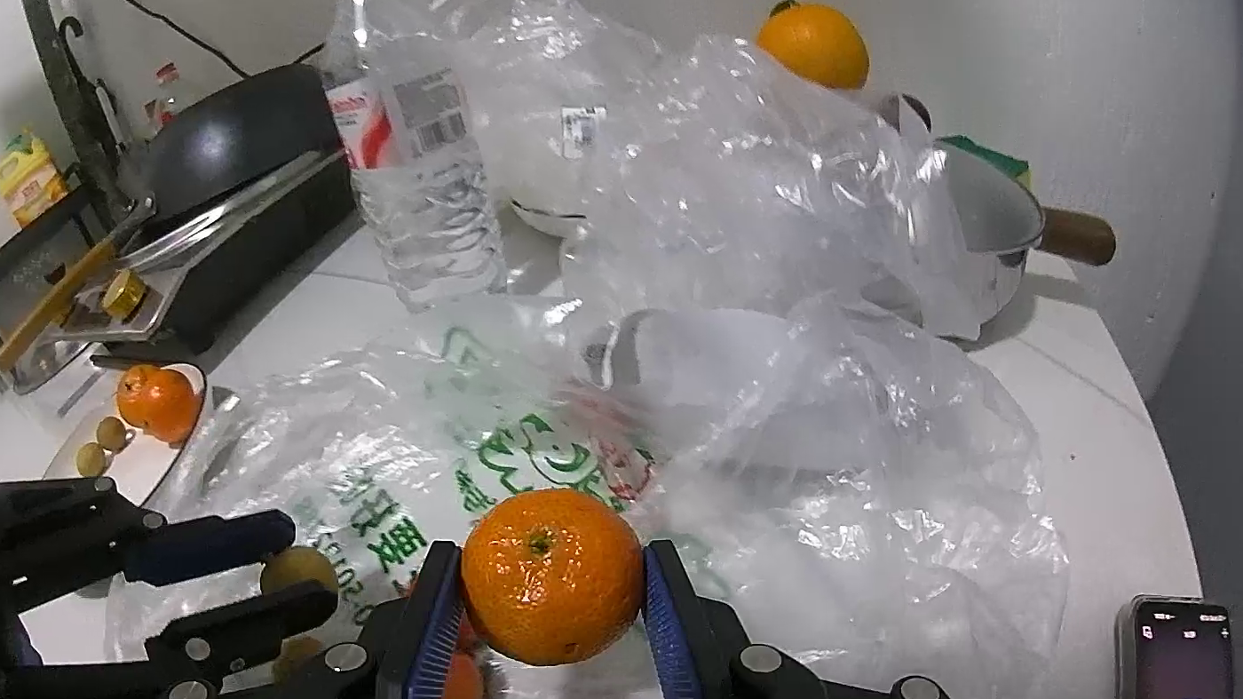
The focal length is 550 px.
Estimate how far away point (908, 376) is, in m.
0.125
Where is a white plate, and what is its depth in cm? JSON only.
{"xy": [146, 460], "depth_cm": 28.8}
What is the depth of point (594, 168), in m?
0.196
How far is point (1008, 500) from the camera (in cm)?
11.2
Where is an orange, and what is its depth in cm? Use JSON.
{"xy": [550, 568], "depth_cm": 10.2}
